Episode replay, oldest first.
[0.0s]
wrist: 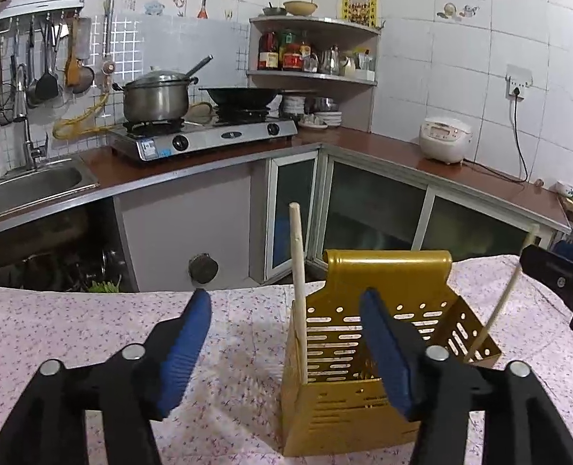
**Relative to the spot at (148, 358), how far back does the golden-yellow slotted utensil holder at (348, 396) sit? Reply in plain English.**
Taking the spot at (148, 358) as the reference, the golden-yellow slotted utensil holder at (348, 396) is farther away by 3.6 inches.

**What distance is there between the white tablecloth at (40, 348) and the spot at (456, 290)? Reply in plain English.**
Taking depth into account, the white tablecloth at (40, 348) and the spot at (456, 290) are 23.6 inches apart.

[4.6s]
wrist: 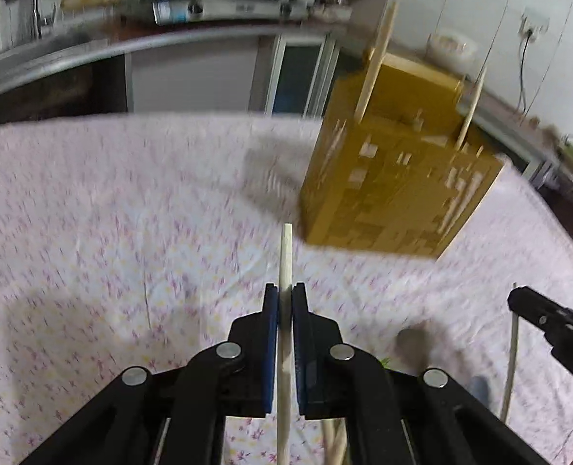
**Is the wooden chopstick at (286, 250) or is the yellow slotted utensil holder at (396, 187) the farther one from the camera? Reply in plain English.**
Out of the wooden chopstick at (286, 250) and the yellow slotted utensil holder at (396, 187), the one further from the camera is the yellow slotted utensil holder.

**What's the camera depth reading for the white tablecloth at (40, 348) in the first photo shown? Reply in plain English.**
The range from the camera to the white tablecloth at (40, 348) in the first photo shown is 10.0 inches.

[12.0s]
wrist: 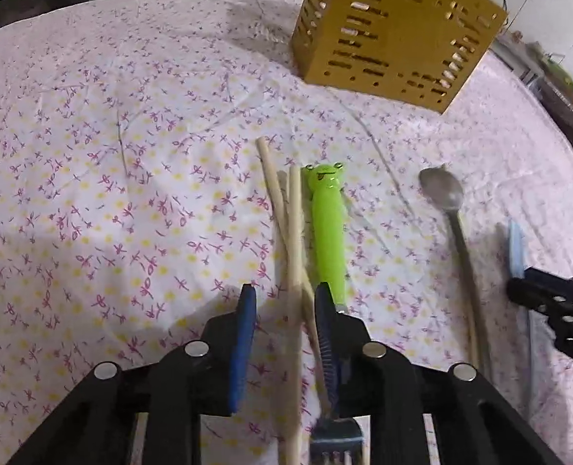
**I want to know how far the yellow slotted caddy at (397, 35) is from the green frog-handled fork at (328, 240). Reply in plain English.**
The yellow slotted caddy at (397, 35) and the green frog-handled fork at (328, 240) are 6.6 inches apart.

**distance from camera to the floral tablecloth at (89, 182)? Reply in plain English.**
The depth of the floral tablecloth at (89, 182) is 5.3 inches.

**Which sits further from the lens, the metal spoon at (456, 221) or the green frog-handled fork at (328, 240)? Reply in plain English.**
Comparing the green frog-handled fork at (328, 240) with the metal spoon at (456, 221), the object at greater depth is the metal spoon.

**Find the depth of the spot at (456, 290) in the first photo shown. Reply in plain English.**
Relative to the camera, the spot at (456, 290) in the first photo shown sits at a depth of 16.9 inches.

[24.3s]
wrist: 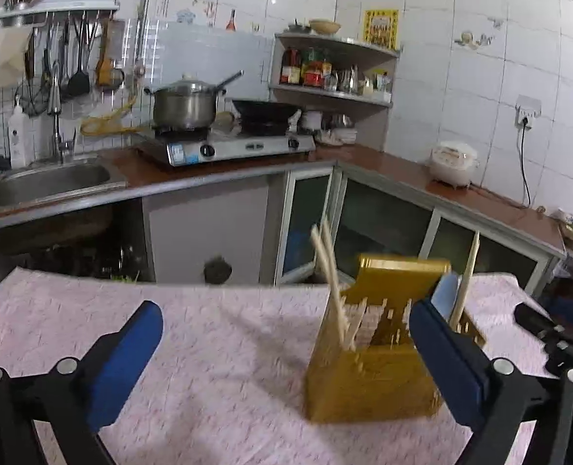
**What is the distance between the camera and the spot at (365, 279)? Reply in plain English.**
The spot at (365, 279) sits 11.0 inches from the camera.

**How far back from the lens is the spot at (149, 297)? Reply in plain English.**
Relative to the camera, the spot at (149, 297) sits at a depth of 16.0 inches.

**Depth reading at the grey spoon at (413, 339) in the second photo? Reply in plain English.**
From the look of it, the grey spoon at (413, 339) in the second photo is 8.8 inches from the camera.

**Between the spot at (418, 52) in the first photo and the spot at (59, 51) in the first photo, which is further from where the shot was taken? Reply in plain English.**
Of the spot at (59, 51) in the first photo and the spot at (418, 52) in the first photo, the camera is farther from the spot at (418, 52) in the first photo.

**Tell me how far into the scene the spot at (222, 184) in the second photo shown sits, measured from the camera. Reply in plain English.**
The spot at (222, 184) in the second photo shown has a depth from the camera of 11.6 inches.

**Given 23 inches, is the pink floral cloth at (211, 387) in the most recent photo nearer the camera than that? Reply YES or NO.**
YES

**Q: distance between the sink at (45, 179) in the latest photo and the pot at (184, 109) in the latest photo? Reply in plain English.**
Between the sink at (45, 179) in the latest photo and the pot at (184, 109) in the latest photo, the distance is 21.8 inches.

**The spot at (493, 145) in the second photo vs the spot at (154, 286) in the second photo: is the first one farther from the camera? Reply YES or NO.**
YES

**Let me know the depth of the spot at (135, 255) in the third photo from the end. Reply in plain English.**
The depth of the spot at (135, 255) in the third photo from the end is 8.7 inches.

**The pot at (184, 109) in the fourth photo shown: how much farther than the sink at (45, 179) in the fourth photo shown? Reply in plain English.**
Relative to the camera, the pot at (184, 109) in the fourth photo shown is deeper than the sink at (45, 179) in the fourth photo shown by 8.5 inches.

